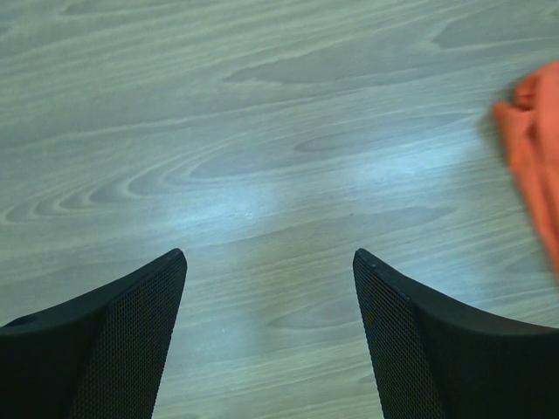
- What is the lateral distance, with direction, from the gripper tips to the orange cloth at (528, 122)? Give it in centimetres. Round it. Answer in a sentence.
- I need to move sideways to line up with the orange cloth at (528, 122), and the move is 22 cm to the right.
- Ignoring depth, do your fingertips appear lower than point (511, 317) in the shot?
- No.
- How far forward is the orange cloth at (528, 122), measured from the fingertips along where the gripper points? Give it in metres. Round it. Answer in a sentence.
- Depth-wise, along the approach, the orange cloth at (528, 122) lies in front of the fingers by 0.16 m.
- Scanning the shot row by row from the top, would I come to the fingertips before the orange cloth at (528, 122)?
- No.
